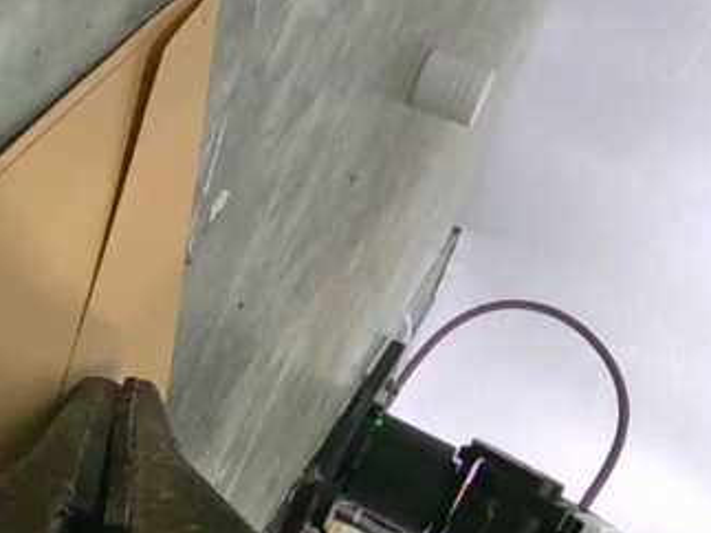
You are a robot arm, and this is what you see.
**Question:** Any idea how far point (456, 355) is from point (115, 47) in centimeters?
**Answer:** 82.0

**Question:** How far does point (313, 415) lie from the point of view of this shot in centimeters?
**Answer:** 45.7

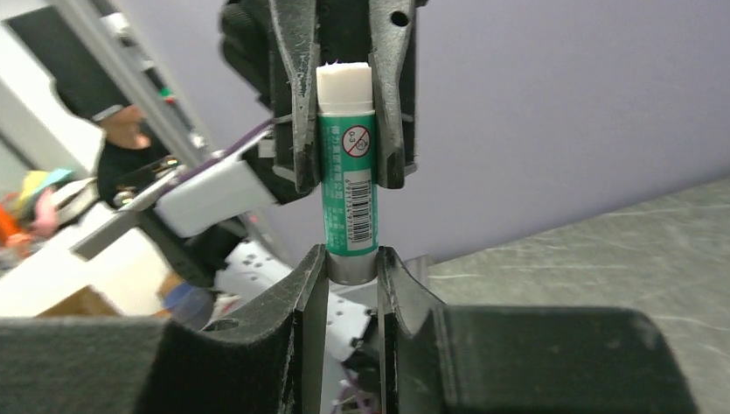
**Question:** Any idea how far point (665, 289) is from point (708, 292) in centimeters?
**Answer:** 4.3

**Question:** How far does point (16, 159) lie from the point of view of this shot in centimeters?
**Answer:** 258.3

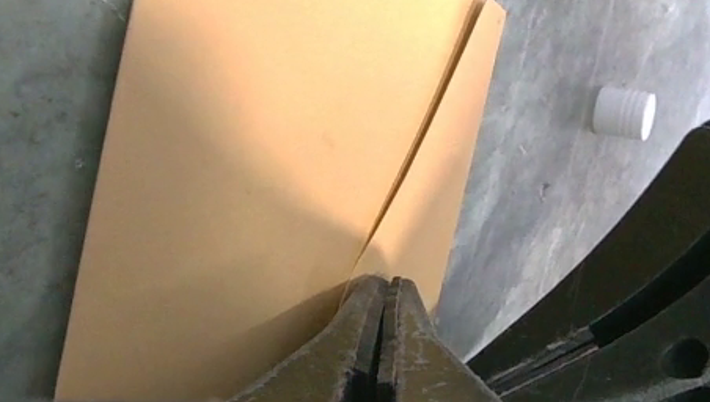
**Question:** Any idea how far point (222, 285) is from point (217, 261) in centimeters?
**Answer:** 0.5

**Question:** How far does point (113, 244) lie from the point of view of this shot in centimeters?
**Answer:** 9.4

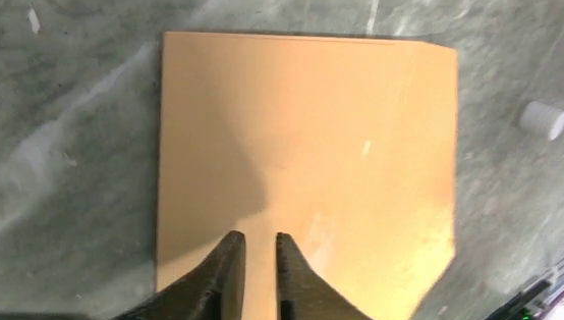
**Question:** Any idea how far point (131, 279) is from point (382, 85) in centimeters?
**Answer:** 11.9

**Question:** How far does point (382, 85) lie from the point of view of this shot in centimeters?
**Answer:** 17.8

